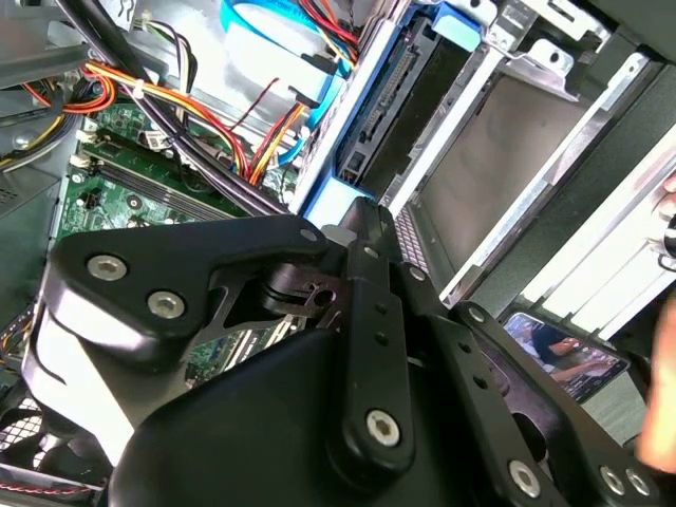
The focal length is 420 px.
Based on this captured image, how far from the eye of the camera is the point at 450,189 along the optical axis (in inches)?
11.37

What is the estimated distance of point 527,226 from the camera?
167mm

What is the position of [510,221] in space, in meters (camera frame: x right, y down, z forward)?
(0.072, -0.012, 0.172)

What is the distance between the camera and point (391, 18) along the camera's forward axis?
0.538ft

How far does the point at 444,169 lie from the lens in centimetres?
31.3

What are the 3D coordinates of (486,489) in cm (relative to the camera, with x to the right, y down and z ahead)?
(2.3, 3.7, 6.3)

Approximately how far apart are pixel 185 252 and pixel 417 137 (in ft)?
0.378

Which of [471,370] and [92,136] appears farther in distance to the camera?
[92,136]

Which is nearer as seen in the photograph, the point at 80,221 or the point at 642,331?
the point at 80,221

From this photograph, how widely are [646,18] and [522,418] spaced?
12.7 cm

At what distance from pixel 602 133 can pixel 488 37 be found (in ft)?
0.177

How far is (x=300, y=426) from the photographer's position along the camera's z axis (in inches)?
2.59

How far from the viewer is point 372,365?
74 mm

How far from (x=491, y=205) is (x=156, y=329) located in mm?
202

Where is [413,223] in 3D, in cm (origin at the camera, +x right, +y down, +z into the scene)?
(5.4, -2.0, 29.8)

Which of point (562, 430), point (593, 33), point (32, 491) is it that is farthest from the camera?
point (32, 491)

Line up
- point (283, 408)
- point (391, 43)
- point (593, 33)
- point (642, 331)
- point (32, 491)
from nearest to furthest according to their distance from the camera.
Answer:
point (283, 408)
point (593, 33)
point (391, 43)
point (32, 491)
point (642, 331)

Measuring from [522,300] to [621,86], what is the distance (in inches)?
11.44

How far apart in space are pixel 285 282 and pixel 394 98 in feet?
0.303

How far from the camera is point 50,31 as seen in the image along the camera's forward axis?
222 millimetres

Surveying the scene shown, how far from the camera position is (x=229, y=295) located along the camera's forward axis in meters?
0.100

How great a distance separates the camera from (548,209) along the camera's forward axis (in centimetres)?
16.2

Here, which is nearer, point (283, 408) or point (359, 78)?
point (283, 408)
